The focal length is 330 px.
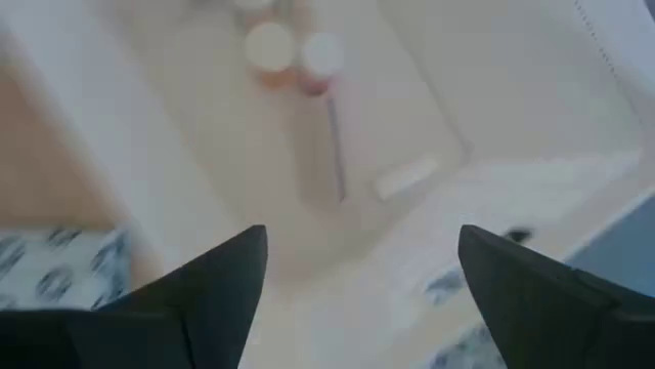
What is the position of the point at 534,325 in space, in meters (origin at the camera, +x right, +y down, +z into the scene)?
(0.046, 0.031, 0.073)

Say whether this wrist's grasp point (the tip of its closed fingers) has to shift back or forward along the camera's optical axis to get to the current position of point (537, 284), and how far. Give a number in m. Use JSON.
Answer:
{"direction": "back", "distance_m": 0.037}

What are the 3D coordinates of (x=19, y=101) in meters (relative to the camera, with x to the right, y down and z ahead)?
(-0.298, -0.080, 0.322)

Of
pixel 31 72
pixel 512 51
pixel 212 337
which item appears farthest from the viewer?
pixel 31 72

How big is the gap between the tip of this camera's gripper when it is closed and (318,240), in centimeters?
26.8

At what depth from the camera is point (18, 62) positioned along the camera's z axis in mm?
322

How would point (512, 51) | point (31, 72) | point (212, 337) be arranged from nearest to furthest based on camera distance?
point (212, 337)
point (512, 51)
point (31, 72)

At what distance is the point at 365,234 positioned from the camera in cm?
37.9

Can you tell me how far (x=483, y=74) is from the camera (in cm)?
31.5

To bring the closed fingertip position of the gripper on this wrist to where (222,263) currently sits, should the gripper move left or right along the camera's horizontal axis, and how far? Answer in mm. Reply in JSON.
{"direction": "left", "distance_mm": 33}

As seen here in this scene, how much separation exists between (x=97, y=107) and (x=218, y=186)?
14.3 centimetres

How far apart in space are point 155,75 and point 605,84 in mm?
394

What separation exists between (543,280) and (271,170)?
320 mm

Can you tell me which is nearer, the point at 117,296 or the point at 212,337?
the point at 212,337

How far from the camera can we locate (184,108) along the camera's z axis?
1.158ft

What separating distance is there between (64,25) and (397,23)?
348 mm

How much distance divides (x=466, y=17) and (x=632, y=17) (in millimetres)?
125

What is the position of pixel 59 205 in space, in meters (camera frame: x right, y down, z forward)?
(-0.265, 0.021, 0.329)

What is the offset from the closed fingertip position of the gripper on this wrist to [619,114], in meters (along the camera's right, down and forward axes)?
(0.193, -0.067, 0.120)

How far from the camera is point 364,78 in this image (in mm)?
393

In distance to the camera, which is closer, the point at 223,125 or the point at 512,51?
the point at 512,51

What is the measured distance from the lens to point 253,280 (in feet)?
0.296

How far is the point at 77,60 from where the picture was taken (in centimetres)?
33.2

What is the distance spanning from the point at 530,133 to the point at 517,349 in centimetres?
27.6

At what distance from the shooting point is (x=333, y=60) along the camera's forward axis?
1.040ft

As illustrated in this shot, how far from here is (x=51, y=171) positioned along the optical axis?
0.328 m

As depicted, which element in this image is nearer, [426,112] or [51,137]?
[51,137]
